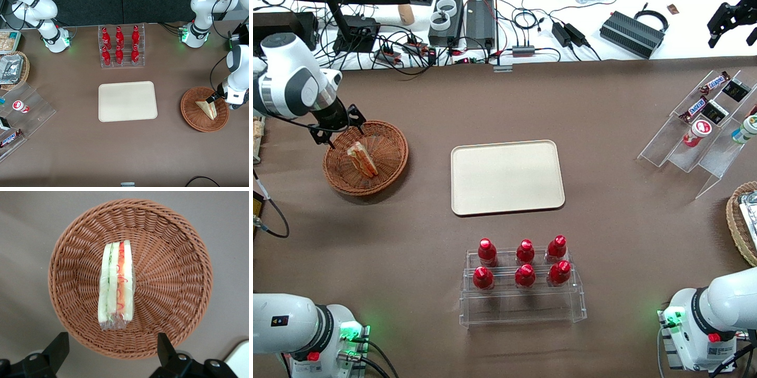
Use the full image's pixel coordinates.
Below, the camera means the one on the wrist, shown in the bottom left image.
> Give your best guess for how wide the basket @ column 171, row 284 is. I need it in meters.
0.289 m
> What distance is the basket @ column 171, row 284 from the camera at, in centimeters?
30.3 cm
